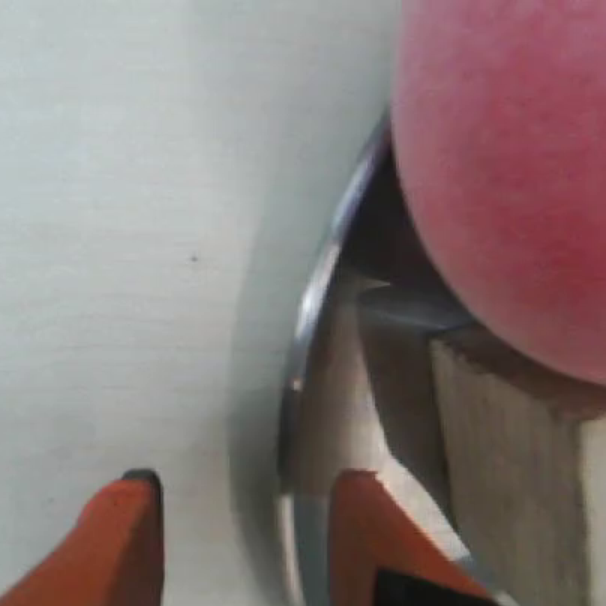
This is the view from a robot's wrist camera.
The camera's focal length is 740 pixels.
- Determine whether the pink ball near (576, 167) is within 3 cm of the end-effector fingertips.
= No.
